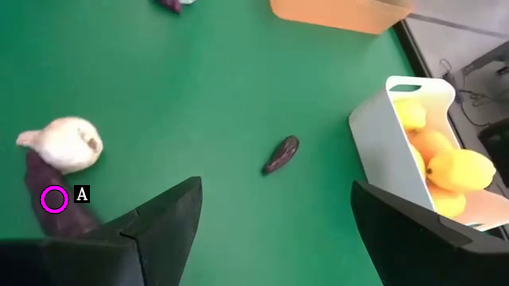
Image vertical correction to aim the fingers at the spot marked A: Down
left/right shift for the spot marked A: Left: 16.6 centimetres
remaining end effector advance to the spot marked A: 7.1 centimetres
